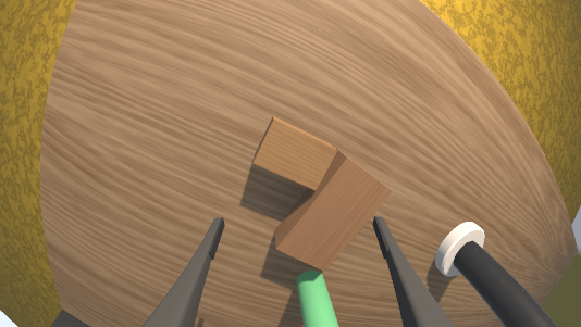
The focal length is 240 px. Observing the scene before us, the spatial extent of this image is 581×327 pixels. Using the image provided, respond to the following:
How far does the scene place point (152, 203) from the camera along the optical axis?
0.718ft

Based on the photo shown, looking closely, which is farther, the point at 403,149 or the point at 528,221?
the point at 528,221

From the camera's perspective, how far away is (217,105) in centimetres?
19.9

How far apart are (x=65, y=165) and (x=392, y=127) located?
0.369 metres

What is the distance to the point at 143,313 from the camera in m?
0.267

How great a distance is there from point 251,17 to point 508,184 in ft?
1.378

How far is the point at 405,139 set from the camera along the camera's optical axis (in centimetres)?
22.6

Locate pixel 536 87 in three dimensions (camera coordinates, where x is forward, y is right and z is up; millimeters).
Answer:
(977, 1738, 559)

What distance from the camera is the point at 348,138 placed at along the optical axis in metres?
0.220

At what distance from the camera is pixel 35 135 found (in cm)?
76.6

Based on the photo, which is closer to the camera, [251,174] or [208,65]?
[208,65]

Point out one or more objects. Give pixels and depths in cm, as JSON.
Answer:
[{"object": "block", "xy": [294, 153], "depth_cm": 19.1}, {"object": "cylinder", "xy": [317, 309], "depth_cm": 20.5}]

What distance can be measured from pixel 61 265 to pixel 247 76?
1.342 feet

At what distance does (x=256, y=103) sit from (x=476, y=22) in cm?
138.5

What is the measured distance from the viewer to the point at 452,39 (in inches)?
7.79

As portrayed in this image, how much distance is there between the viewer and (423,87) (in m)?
0.212

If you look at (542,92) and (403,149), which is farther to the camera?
(542,92)

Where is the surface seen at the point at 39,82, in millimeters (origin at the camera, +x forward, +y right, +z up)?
(695, -1307, 441)
